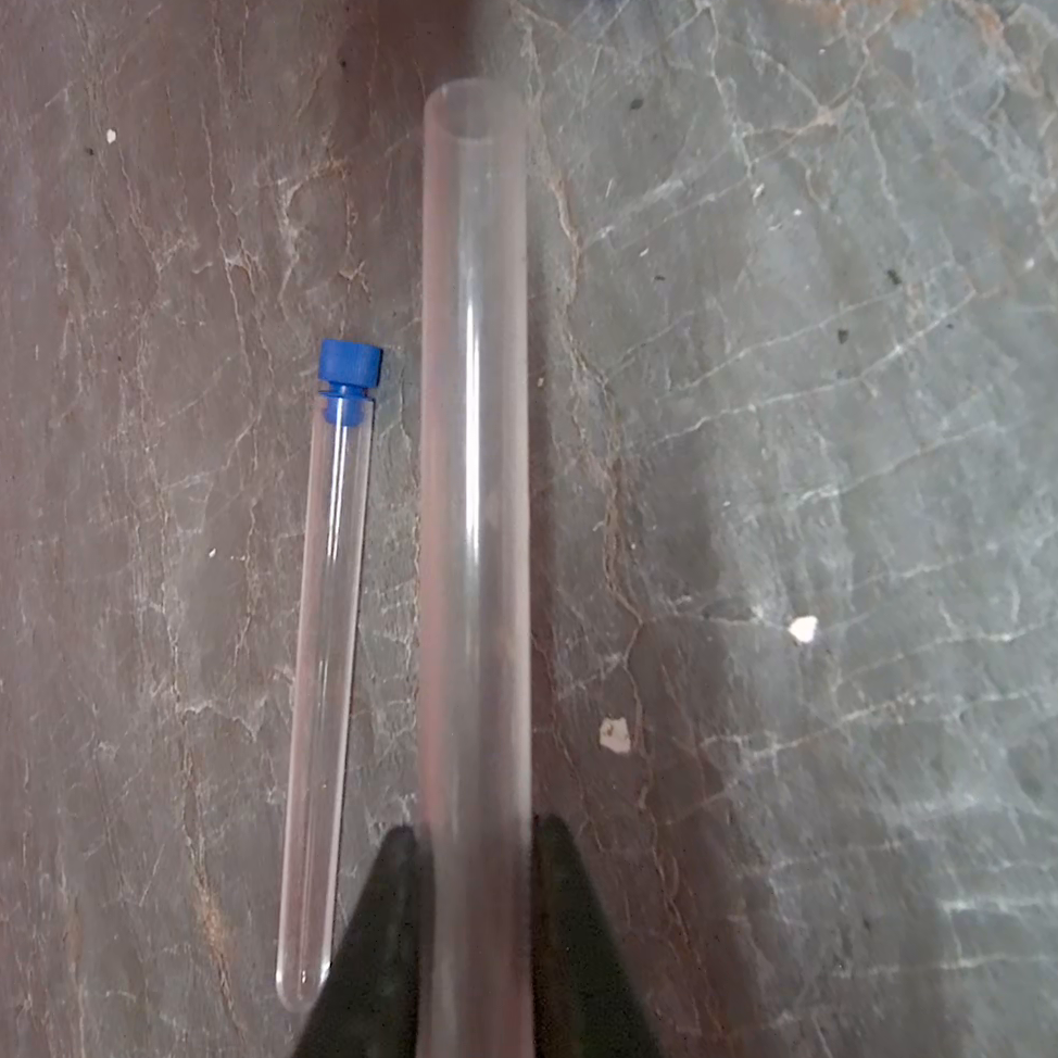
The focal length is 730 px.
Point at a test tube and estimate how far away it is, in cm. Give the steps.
Position in the image: (349, 364)
Edge pixels: (295, 1010), (350, 342)
Apparent size = sqrt((350 - 295)^2 + (1010 - 342)^2) = 670 px
Actual size: about 16.8 cm
Depth = focal length * actual size / apparent size = 730 * 16.8 / 670 = 18.3 cm
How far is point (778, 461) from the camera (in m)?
0.132
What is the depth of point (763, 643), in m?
0.133
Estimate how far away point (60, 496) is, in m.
0.310
